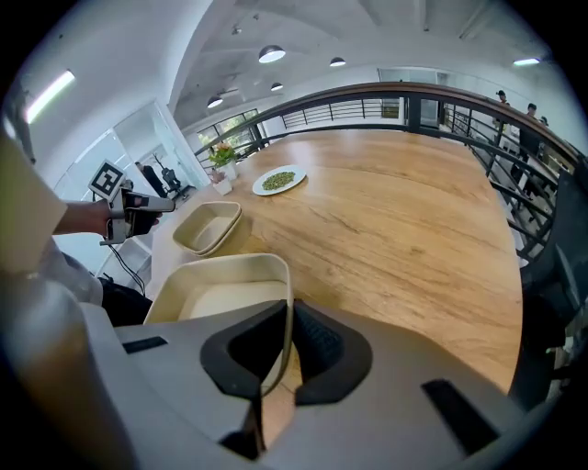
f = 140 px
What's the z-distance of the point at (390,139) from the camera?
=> 398 millimetres
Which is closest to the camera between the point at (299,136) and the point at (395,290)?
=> the point at (395,290)
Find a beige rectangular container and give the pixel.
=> (221,295)
